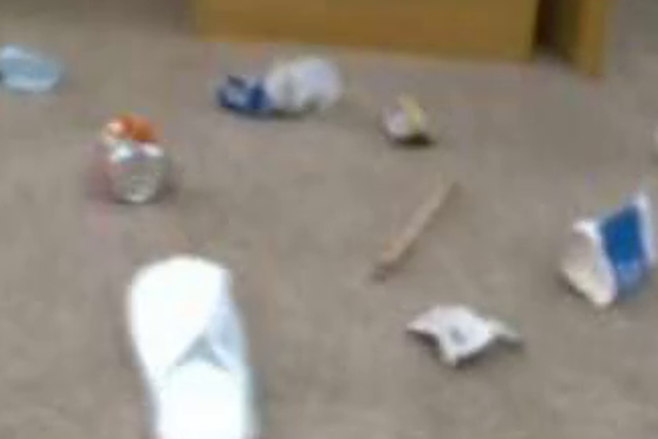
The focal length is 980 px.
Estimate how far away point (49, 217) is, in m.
1.059
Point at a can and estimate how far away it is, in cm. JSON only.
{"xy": [130, 146], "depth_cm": 109.7}
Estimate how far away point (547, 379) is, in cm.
90.7
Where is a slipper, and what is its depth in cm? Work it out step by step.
Location: (185, 328)
Edges: (140, 374), (246, 353)
Apparent size = √((246 - 140)² + (374 - 353)²) = 108 px
Physical size ≈ 9.2 cm
Distance from the camera = focal length · physical size / apparent size = 980 · 9.2 / 108 = 83.5 cm
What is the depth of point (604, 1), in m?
1.626
